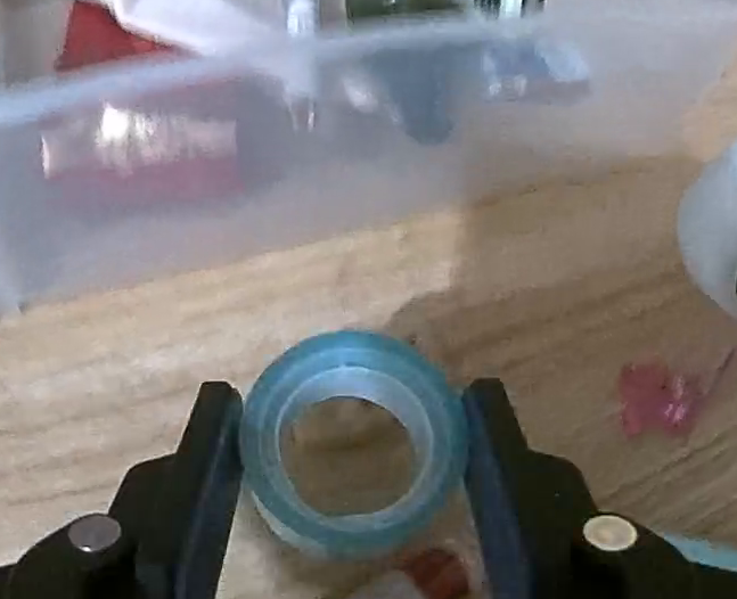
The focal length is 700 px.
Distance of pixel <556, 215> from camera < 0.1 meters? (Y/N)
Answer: N
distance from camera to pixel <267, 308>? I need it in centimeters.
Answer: 19.1
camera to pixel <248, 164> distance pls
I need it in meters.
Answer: 0.164
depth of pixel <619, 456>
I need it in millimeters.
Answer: 180
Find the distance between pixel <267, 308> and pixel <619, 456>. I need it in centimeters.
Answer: 10.5
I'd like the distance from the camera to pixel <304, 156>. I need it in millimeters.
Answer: 170
